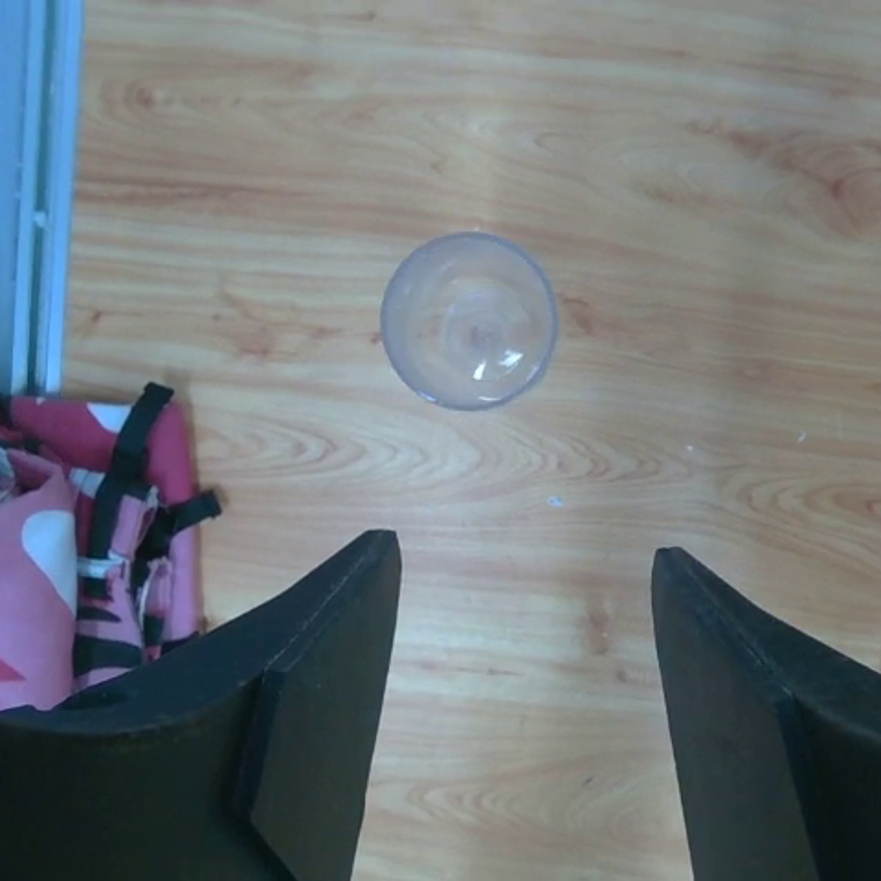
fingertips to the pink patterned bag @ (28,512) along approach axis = 12.7 centimeters.
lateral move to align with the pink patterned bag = Left 23.5 centimeters.
